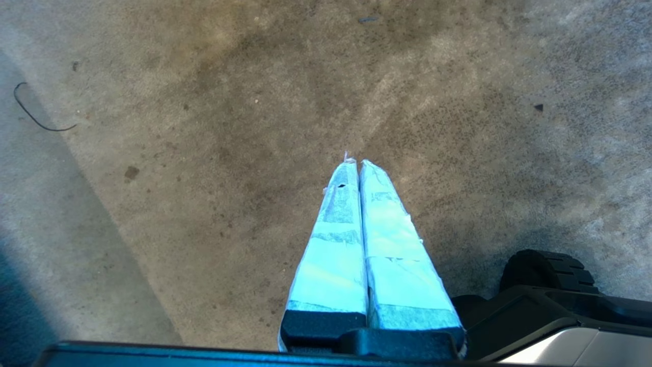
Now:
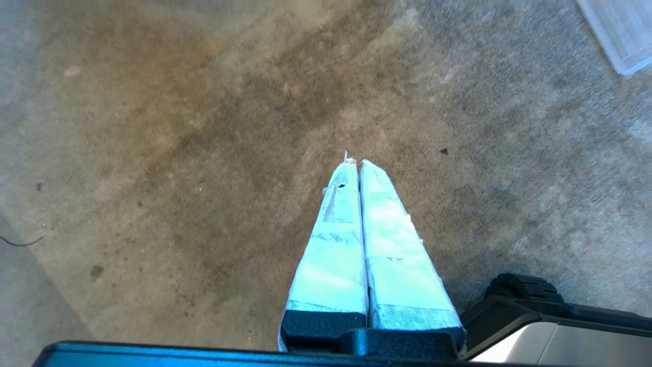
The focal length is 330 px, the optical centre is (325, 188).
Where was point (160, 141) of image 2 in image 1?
[218, 36]
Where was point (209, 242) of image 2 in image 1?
[257, 163]
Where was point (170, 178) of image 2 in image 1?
[224, 82]
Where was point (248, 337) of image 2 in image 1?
[283, 269]
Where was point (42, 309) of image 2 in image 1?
[72, 201]
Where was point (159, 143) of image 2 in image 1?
[216, 38]
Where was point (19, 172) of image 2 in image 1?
[52, 45]
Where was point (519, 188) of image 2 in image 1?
[611, 164]
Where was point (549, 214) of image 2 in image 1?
[636, 199]
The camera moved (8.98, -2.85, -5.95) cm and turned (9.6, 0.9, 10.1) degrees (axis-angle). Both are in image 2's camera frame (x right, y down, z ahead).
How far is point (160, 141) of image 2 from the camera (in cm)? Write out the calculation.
Same point in image 1: (218, 36)
Lens distortion: small
With the camera's turn undone = (218, 36) rotated by (-9.6, -0.9, -10.1) degrees = (199, 118)
Disparity in x = 199 − 160 = 39 px
Pixels from centre = 199 − 325 = -126 px
Depth = (focal length × move right − pixels from centre × move ahead) / disparity = (330 × 8.98 − (-126) × (-5.95)) / 39 = (2963.4 − 749.7) / 39 = 2213.7 / 39 = 56.8 cm
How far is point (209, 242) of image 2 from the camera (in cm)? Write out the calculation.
Same point in image 1: (257, 163)
Lens distortion: small
With the camera's turn undone = (257, 163) rotated by (-9.6, -0.9, -10.1) degrees = (253, 231)
Disparity in x = 253 − 209 = 44 px
Pixels from centre = 253 − 325 = -72 px
Depth = (focal length × move right − pixels from centre × move ahead) / disparity = (330 × 8.98 − (-72) × (-5.95)) / 44 = (2963.4 − 428.4) / 44 = 2535 / 44 = 57.6 cm
